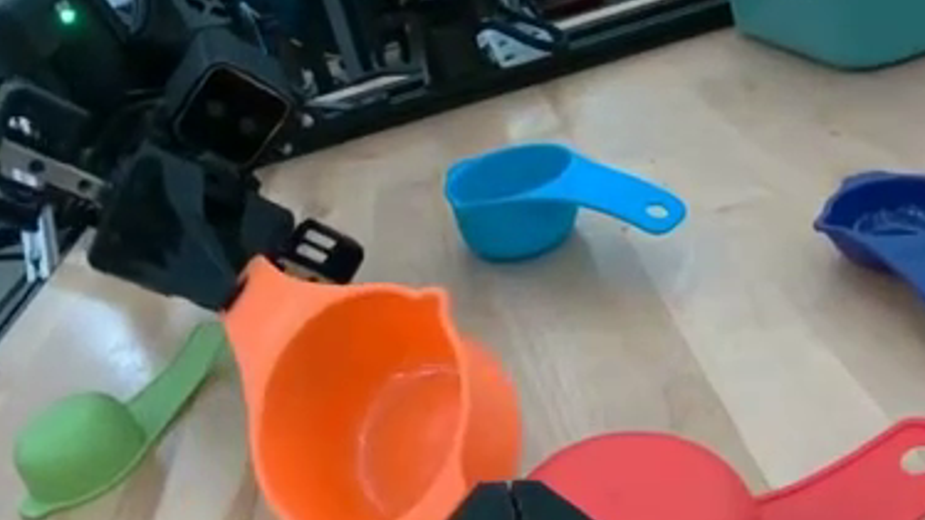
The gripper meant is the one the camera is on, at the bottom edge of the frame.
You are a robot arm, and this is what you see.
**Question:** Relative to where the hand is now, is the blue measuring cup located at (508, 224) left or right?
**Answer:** My answer: right.

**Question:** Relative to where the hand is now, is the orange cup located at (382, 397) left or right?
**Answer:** My answer: left.

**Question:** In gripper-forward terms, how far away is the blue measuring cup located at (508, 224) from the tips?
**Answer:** 31.0 centimetres more.

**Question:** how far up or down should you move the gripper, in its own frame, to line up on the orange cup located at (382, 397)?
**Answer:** You'd move 5.2 centimetres down.

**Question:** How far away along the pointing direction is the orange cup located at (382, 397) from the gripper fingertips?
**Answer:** Something like 16.8 centimetres.

